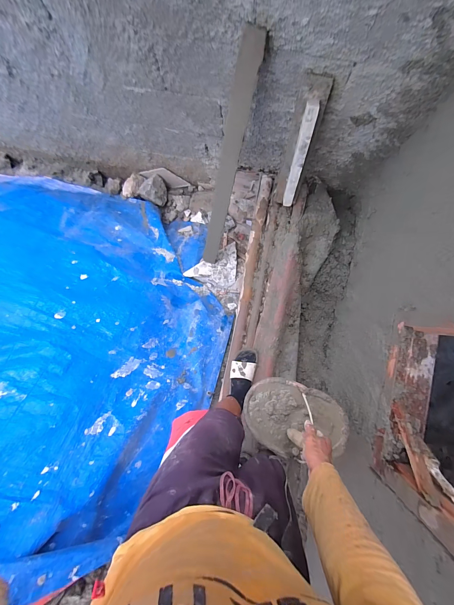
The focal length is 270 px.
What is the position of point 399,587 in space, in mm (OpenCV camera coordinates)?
(198, 328, 308)

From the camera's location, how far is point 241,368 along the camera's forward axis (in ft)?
3.74

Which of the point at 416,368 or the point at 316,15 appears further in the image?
the point at 416,368

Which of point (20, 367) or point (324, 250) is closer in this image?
point (20, 367)

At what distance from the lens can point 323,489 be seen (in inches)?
18.49

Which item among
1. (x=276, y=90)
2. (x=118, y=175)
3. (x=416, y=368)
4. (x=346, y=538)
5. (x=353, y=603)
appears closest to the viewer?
(x=353, y=603)

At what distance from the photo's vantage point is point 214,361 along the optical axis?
4.360ft

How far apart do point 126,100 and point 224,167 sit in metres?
0.49

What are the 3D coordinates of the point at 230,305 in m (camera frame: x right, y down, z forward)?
(0.022, 0.016, 1.488)

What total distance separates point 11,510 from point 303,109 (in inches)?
57.41

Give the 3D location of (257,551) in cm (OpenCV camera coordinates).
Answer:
(3.6, 29.4, 31.6)

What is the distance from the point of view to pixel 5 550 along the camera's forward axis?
2.337 feet

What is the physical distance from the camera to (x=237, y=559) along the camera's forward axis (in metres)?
0.29

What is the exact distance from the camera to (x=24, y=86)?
107.7 cm

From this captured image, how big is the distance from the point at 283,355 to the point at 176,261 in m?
0.76

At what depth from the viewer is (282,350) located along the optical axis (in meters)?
1.21

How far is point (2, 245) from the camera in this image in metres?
1.11

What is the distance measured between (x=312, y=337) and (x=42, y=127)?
171.4 centimetres

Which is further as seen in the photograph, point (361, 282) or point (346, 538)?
point (361, 282)

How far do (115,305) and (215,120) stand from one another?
870 mm

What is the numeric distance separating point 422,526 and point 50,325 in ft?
4.12

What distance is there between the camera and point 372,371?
35.16 inches

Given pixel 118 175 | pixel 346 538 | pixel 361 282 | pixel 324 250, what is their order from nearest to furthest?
pixel 346 538 → pixel 361 282 → pixel 324 250 → pixel 118 175
